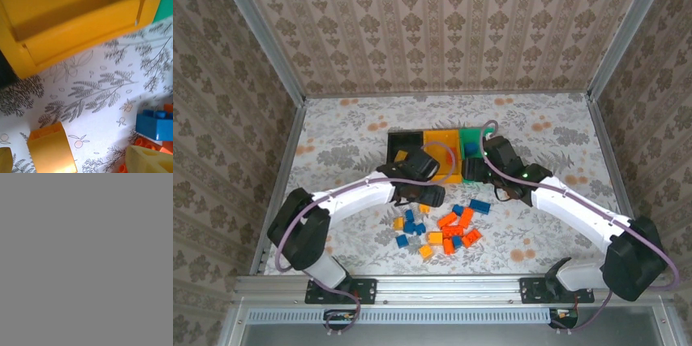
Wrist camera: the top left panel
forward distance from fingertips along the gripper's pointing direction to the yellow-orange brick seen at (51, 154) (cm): 2.1
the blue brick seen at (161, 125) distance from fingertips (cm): 9.3
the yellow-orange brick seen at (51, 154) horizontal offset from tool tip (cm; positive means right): -1.3
